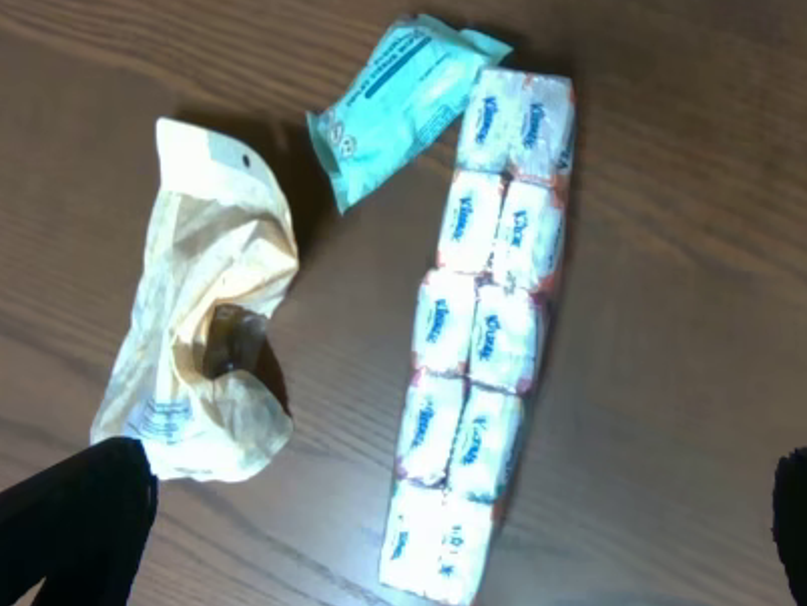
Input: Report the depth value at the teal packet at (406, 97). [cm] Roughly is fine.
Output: It's roughly 37 cm from the lens.
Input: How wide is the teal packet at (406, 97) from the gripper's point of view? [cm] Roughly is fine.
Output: Around 6 cm, I'd say.
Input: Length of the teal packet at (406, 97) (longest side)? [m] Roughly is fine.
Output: It's about 0.11 m long.
